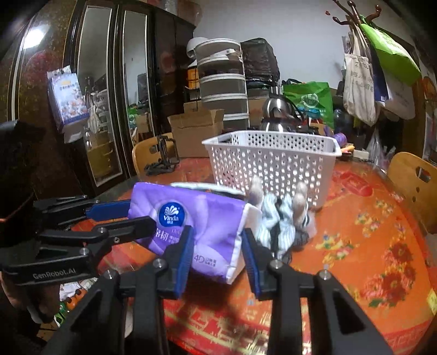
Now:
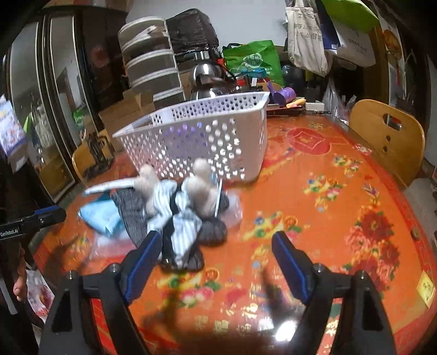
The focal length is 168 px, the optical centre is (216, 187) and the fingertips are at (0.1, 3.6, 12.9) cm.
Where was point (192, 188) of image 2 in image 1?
[300, 202]
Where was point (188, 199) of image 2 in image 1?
[291, 210]
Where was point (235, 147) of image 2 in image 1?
[305, 179]
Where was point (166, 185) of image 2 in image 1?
[272, 196]
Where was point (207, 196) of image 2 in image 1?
[302, 211]
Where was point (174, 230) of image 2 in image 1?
[281, 230]
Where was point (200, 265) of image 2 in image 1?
[290, 261]
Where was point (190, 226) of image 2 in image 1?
[293, 230]
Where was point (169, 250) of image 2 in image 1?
[276, 245]
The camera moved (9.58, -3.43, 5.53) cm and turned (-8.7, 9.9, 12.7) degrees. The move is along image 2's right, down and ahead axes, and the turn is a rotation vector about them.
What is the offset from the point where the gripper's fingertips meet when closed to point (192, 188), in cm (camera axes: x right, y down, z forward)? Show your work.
Same point in image 1: (300, 202)
Lens distortion: too large to triangulate
Depth ≈ 16.6 cm
Right of the camera = (x - centre x) × depth / focal length = (192 - 216) × 16.6 / 168 = -2.4 cm
Down from the camera = (y - centre y) × depth / focal length = (188 - 187) × 16.6 / 168 = 0.1 cm
Offset = (right, down, depth) - fingertips = (-2.4, 0.1, 16.6) - (0.1, 3.6, 12.9) = (-2.5, -3.5, 3.7) cm
Is that point where the fingertips would close? no
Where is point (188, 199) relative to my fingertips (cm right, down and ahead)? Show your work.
Same point in image 1: (291, 210)
Lens distortion: too large to triangulate
Depth ≈ 17.6 cm
Right of the camera = (x - centre x) × depth / focal length = (188 - 216) × 17.6 / 168 = -2.9 cm
Down from the camera = (y - centre y) × depth / focal length = (199 - 187) × 17.6 / 168 = 1.3 cm
Offset = (right, down, depth) - fingertips = (-2.9, 1.3, 17.6) - (0.1, 3.6, 12.9) = (-3.0, -2.3, 4.7) cm
Is that point where the fingertips would close? no
